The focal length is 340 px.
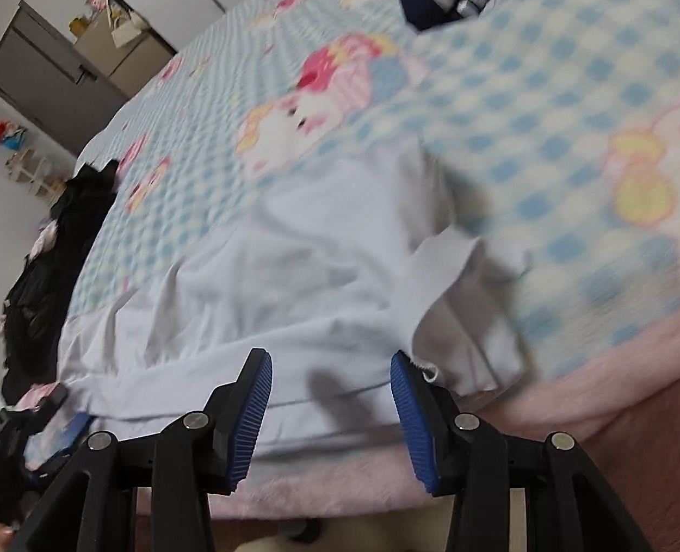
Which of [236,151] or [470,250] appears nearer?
[470,250]

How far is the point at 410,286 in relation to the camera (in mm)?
114

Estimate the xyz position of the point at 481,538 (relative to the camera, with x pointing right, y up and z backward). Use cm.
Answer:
(2.6, -4.7, -4.2)

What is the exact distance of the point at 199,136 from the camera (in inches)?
16.72

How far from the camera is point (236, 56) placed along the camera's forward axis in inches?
22.47

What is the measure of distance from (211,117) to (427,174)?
435mm

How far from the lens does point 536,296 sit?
4.70 inches

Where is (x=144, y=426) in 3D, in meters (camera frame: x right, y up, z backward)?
(-0.132, -0.104, -0.183)

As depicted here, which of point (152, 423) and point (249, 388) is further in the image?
point (152, 423)

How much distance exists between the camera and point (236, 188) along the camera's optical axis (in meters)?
0.289

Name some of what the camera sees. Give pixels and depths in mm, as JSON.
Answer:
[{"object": "blue checked bedspread", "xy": [519, 98], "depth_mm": 158}, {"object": "white cotton garment", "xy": [307, 266], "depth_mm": 141}]

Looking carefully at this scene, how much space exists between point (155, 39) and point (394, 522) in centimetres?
251.4

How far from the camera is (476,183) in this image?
0.158 m

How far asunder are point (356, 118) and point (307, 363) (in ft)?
0.621

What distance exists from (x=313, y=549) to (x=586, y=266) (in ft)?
2.430

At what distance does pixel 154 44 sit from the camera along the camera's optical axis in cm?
148.9

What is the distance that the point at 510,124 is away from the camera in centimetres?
15.7

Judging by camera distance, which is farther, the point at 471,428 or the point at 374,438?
the point at 374,438
